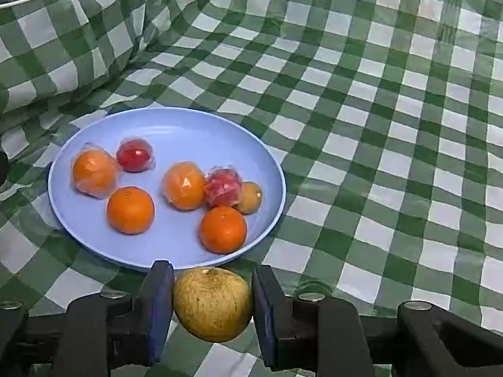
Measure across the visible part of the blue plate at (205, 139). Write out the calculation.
Real span ≈ 19.9 cm
Opposite edges: (48, 192), (284, 184)
Span in the image = √((284 − 48)² + (192 − 184)²) = 236 px
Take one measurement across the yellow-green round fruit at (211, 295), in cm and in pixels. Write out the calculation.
Real span ≈ 2.1 cm
Opposite edges: (210, 341), (213, 267)
Span in the image = √((213 − 210)² + (341 − 267)²) = 74 px
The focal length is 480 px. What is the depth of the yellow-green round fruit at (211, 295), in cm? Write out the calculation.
Depth = focal length × real span / span in the image = 480 × 2.1 / 74 = 13.6 cm
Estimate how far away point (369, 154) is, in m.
0.484
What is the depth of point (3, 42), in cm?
40.3
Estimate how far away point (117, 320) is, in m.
0.097
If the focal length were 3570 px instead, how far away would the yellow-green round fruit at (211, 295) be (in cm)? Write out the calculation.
Depth = focal length × real span / span in the image = 3570 × 2.1 / 74 = 101.3 cm
